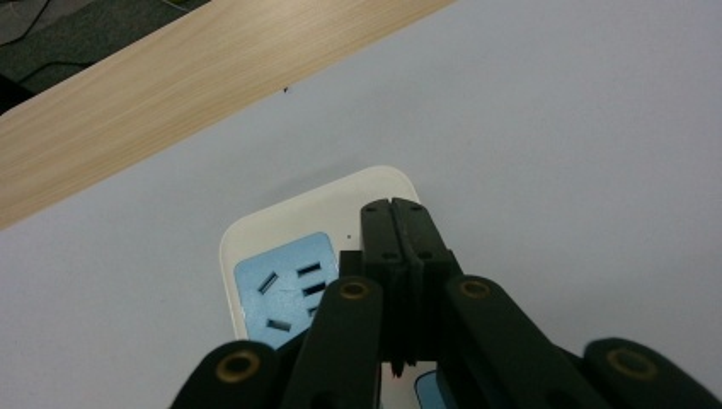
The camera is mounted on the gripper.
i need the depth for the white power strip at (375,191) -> ~122 millimeters
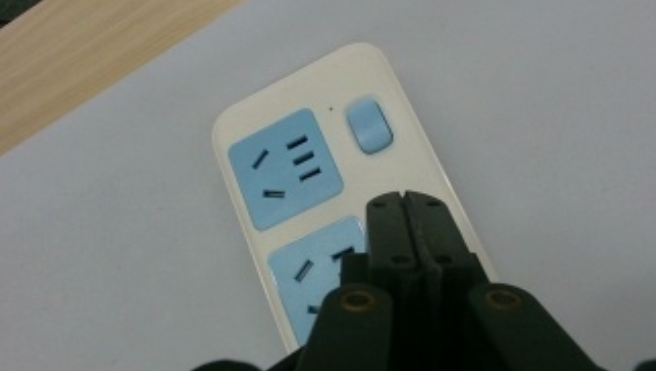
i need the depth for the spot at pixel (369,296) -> ~73 millimeters
